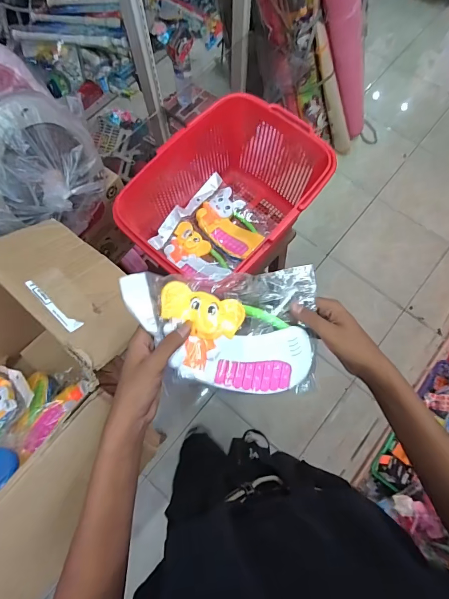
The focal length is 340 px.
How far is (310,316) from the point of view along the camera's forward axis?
0.42 metres

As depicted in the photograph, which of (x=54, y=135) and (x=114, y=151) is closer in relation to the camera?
(x=54, y=135)

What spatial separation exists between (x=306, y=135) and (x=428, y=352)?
1.11m

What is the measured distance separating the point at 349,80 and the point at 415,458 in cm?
149.6

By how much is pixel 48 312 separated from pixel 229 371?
0.812ft

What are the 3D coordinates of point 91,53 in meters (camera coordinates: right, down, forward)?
(-0.398, -0.736, 0.992)

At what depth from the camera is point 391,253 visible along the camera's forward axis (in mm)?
1533

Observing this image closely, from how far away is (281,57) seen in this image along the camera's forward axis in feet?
4.24

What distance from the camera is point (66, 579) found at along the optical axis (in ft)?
1.08

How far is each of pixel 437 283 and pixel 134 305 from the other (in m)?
1.50

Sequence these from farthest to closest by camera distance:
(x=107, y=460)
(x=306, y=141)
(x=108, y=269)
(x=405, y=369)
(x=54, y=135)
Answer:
(x=405, y=369), (x=306, y=141), (x=54, y=135), (x=108, y=269), (x=107, y=460)

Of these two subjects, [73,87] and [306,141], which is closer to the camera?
[306,141]

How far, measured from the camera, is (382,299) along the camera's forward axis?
146.6 centimetres

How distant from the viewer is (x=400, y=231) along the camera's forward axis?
1.54 meters

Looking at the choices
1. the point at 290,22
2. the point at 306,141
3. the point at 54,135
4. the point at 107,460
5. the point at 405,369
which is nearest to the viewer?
the point at 107,460

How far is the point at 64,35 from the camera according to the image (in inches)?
38.24

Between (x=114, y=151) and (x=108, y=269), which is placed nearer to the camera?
(x=108, y=269)

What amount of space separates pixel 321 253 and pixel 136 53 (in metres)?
1.03

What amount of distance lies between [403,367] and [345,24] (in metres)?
1.30

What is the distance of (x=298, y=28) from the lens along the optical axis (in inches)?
46.40

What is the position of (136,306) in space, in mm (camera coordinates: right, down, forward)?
(-103, 8, 395)

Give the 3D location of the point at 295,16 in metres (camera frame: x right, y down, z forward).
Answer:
(0.244, -0.975, 1.150)

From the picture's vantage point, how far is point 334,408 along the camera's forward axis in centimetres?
134.1
